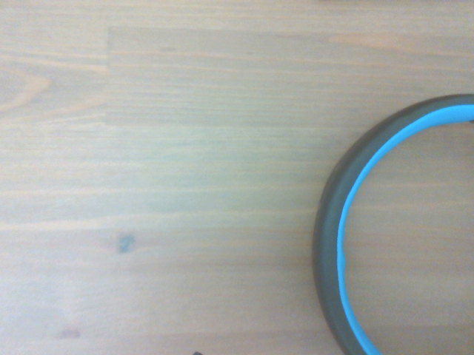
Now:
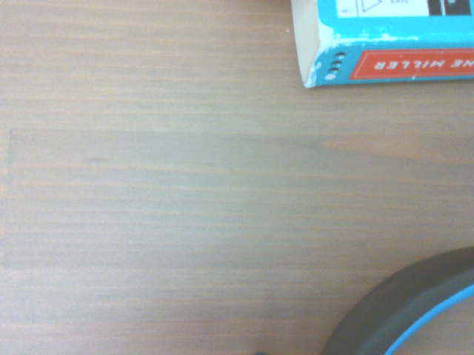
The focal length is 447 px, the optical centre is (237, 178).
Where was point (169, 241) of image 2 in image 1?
[221, 107]
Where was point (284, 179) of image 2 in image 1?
[301, 64]
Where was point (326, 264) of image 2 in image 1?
[330, 124]
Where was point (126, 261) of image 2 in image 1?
[192, 120]
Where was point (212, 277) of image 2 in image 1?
[251, 132]
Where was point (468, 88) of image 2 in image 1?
[432, 0]
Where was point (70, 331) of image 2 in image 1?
[156, 166]
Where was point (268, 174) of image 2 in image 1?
[290, 61]
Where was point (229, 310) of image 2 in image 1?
[263, 154]
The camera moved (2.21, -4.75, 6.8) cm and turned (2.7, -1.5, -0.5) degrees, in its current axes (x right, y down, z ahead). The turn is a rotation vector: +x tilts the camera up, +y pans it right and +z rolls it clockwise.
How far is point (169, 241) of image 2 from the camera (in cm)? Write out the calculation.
In image 1: (221, 107)
Lens distortion: small
Corrected for the turn = (221, 107) rotated by (-2.7, 1.5, 0.5) degrees = (233, 128)
Disparity in y = 128 - 241 = -113 px
Pixels from centre = 128 - 178 = -50 px
Depth = (focal length · move down - pixels from centre · move ahead) / disparity = (447 · (-4.75) - (-50) · 6.8) / (-113) = (-2123.25 - (-340)) / (-113) = -1783.25 / (-113) = 15.8 cm
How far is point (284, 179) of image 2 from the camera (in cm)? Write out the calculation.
In image 1: (301, 64)
Lens distortion: small
Corrected for the turn = (301, 64) rotated by (-2.7, 1.5, 0.5) degrees = (313, 86)
Disparity in y = 86 - 179 = -93 px
Pixels from centre = 86 - 178 = -92 px
Depth = (focal length · move down - pixels from centre · move ahead) / disparity = (447 · (-4.75) - (-92) · 6.8) / (-93) = (-2123.25 - (-625.6)) / (-93) = -1497.65 / (-93) = 16.1 cm
